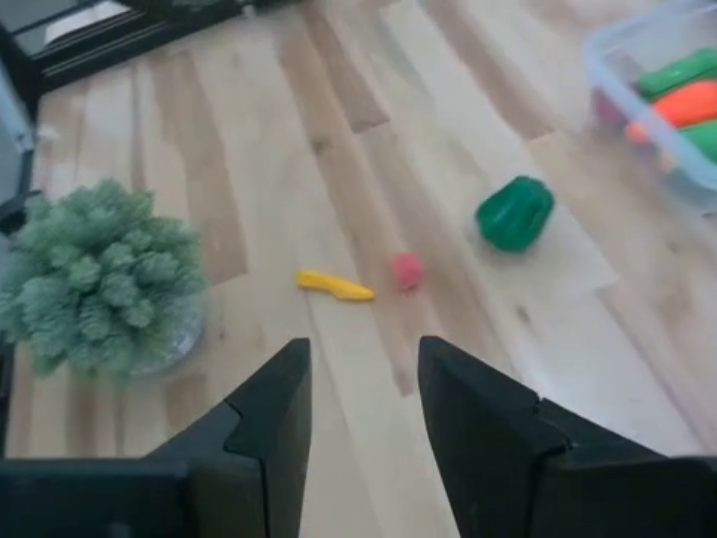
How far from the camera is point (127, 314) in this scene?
293mm

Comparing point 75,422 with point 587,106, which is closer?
point 75,422

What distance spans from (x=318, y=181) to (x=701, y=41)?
37.0 centimetres

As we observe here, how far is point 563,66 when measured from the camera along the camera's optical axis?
1.576ft

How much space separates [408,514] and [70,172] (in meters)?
0.504

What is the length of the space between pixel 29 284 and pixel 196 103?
0.343 m

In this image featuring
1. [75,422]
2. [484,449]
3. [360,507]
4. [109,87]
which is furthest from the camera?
[109,87]

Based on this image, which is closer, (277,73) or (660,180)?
(660,180)

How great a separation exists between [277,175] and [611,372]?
327mm

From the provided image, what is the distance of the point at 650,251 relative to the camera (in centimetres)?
37.0

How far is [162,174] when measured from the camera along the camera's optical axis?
19.87 inches

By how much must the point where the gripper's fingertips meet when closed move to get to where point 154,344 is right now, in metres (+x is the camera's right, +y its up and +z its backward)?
(-0.136, -0.030, -0.199)

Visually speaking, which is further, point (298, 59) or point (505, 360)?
point (298, 59)

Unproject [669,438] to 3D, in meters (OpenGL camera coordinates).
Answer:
(0.188, -0.103, -0.307)

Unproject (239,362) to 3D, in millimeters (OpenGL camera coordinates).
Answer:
(-94, -74, -378)

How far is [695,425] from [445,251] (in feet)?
0.639

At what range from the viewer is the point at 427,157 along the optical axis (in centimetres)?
45.1

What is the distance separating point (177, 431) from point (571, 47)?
1.649 feet

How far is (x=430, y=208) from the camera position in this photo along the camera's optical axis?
42.3 cm

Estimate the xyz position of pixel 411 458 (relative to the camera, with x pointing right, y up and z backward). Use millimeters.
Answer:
(34, -125, -323)

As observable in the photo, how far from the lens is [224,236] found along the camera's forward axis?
44.5 centimetres

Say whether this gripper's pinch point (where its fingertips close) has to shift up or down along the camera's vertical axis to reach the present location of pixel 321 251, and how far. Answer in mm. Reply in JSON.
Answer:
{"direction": "up", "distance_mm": 34}

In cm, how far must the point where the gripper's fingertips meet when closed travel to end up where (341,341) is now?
26.7

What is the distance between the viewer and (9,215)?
1.661 ft

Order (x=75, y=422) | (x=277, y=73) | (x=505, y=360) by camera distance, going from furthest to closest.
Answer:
1. (x=277, y=73)
2. (x=75, y=422)
3. (x=505, y=360)

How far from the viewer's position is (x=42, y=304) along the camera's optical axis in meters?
0.276

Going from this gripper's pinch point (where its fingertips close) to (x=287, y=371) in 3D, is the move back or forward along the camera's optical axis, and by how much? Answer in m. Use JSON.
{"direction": "back", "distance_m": 0.024}
